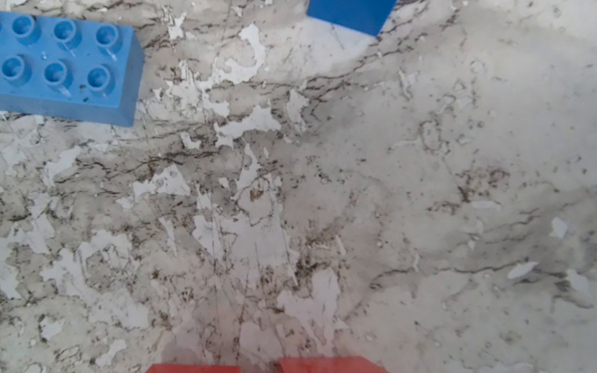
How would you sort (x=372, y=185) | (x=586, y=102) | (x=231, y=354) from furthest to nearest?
1. (x=586, y=102)
2. (x=372, y=185)
3. (x=231, y=354)

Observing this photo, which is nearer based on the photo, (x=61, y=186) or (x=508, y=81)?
(x=61, y=186)

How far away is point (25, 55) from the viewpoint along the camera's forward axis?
135 millimetres

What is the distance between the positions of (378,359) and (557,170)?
0.327 ft

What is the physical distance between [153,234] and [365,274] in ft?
0.272

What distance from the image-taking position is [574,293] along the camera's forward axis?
6.64 inches

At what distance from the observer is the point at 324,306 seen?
0.152 m

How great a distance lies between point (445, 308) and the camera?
0.160 m

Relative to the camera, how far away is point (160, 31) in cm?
16.6

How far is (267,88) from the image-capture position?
16.8 centimetres

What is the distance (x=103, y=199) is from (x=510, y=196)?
160mm

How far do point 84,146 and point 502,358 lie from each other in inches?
6.95

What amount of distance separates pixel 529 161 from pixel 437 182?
0.038 m

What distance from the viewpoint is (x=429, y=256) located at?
0.535ft

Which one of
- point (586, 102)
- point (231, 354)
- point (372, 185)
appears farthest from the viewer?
point (586, 102)

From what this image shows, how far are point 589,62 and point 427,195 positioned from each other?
8.9cm

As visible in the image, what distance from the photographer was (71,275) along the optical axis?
0.139 metres

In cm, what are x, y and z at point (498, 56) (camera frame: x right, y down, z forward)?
(8.1, -5.0, 18.7)

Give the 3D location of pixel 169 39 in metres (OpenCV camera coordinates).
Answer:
(-0.056, -0.059, 0.166)

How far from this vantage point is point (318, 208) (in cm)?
16.0

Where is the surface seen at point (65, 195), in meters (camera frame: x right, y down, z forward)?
(-0.093, 0.003, 0.145)

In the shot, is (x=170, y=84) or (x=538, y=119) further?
(x=538, y=119)

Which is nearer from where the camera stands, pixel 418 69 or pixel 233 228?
pixel 233 228
